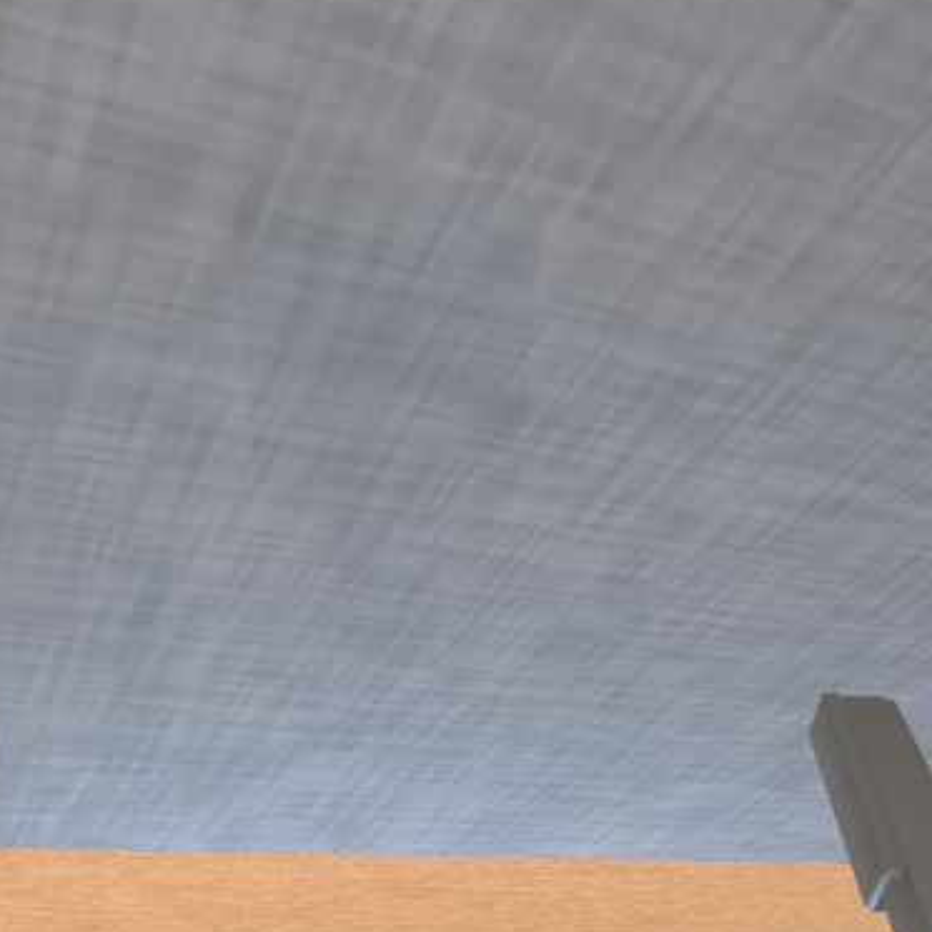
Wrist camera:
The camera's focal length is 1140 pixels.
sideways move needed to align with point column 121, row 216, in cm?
Maybe 4.4 centimetres left.
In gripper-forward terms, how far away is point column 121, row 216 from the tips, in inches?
Still 3.7 inches.
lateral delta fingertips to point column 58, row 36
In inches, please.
It's 1.9 inches left.
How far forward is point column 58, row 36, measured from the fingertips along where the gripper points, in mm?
88 millimetres forward.
